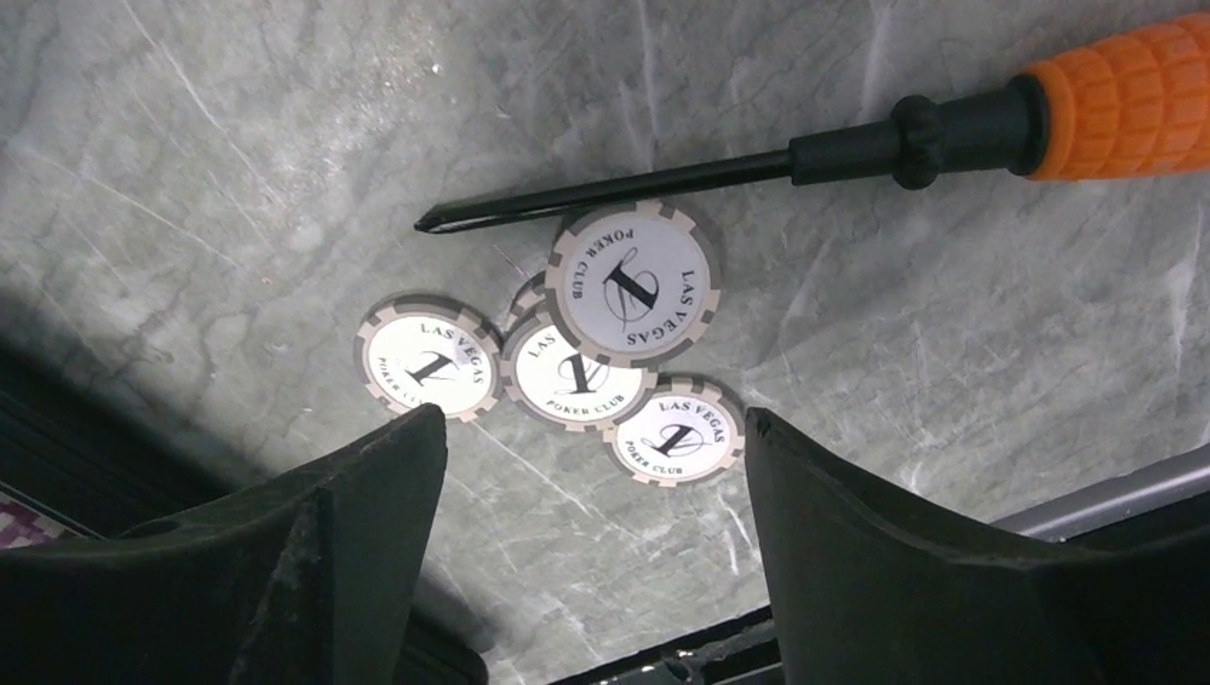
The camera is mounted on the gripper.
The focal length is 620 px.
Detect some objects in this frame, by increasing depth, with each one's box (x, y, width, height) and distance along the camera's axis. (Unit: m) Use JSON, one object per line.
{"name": "orange and black screwdriver", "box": [415, 11, 795, 223], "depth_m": 0.100}
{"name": "white poker chip", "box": [545, 201, 176, 167], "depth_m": 0.144}
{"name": "white poker chip", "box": [504, 274, 41, 59], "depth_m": 0.149}
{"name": "white poker chip", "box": [501, 305, 157, 127], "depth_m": 0.156}
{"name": "white poker chip", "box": [354, 295, 148, 126], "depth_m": 0.159}
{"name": "white poker chip", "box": [605, 375, 140, 113], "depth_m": 0.174}

